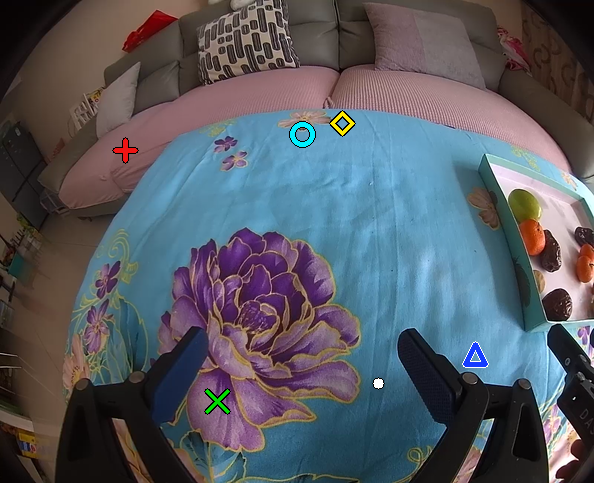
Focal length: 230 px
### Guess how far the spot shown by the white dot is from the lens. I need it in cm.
13.7

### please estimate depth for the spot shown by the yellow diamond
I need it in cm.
30.5

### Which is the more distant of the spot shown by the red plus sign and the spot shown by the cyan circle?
spot shown by the red plus sign

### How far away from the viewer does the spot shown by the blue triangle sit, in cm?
13.0

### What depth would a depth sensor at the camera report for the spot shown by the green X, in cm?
14.0

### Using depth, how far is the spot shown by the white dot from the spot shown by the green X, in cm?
11.9

